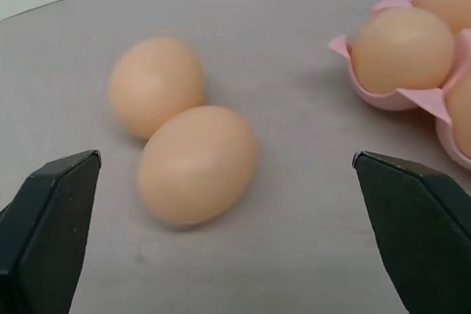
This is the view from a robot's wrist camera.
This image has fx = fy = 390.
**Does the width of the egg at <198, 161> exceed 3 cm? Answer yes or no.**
Yes.

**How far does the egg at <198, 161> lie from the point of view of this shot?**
Approx. 13.1 cm.

